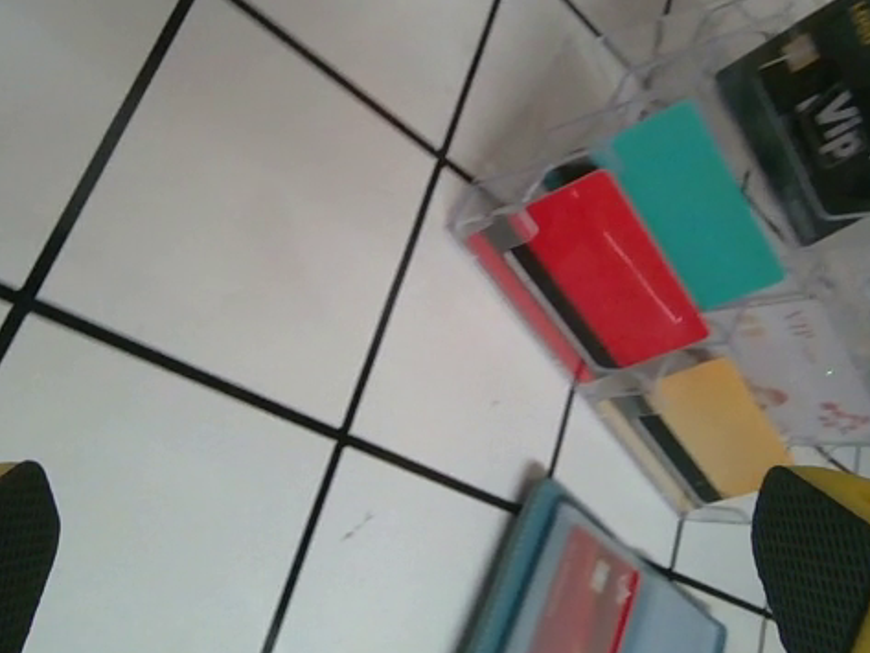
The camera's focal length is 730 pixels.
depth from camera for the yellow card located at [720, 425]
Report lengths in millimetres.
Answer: ~293 mm
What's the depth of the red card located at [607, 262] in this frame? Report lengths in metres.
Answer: ~0.251 m
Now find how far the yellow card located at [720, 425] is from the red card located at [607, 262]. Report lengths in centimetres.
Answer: ~9.8 cm
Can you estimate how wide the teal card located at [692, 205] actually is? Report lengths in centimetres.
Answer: ~3.2 cm
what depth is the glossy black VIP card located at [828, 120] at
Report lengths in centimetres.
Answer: ~24.8 cm
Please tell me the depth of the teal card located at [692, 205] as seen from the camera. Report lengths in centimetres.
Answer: ~24.6 cm
